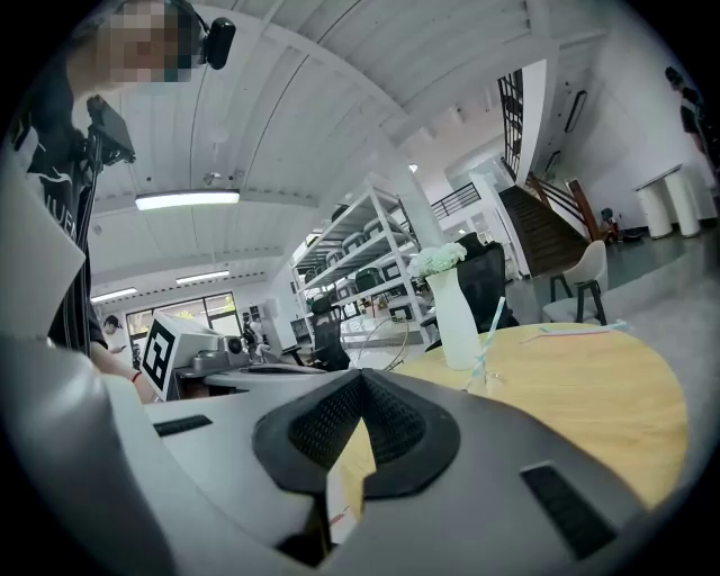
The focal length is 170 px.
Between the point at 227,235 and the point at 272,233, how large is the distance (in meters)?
0.918

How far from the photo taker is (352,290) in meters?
2.061

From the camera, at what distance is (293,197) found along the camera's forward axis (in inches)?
96.88

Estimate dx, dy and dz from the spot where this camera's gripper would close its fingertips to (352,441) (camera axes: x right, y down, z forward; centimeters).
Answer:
(-1.0, 21.9, 13.1)

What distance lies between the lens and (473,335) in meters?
0.345

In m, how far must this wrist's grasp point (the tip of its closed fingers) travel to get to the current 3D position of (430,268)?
0.321

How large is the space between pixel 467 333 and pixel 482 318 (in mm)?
1050

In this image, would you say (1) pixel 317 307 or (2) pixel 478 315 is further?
(1) pixel 317 307

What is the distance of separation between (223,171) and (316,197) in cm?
155.1

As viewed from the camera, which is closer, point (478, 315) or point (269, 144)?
point (478, 315)

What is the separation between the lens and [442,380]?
13.49 inches

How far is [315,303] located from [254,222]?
210.8 cm

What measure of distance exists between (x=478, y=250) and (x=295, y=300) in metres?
5.735

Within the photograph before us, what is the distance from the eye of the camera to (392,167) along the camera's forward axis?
1.722m

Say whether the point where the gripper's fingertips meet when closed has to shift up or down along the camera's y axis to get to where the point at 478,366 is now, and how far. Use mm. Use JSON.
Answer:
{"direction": "down", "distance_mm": 59}

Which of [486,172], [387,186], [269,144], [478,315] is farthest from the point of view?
[486,172]

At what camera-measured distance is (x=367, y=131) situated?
1.689m

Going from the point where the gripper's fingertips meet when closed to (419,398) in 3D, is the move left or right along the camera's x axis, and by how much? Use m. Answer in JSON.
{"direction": "right", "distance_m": 0.036}

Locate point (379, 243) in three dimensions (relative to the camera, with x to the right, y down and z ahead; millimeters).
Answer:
(168, -416, 1590)

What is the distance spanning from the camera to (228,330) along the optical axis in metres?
4.461

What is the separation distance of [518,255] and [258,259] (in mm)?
5946

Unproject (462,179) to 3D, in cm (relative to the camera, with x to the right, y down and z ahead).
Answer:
(408.9, -437.2, 562.6)

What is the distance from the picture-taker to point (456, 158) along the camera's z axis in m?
5.224

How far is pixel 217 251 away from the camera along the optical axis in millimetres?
2967

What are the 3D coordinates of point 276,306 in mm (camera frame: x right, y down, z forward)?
(-2800, 637, 5179)

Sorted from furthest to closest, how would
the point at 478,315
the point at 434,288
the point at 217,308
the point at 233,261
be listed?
the point at 217,308 > the point at 233,261 > the point at 478,315 > the point at 434,288
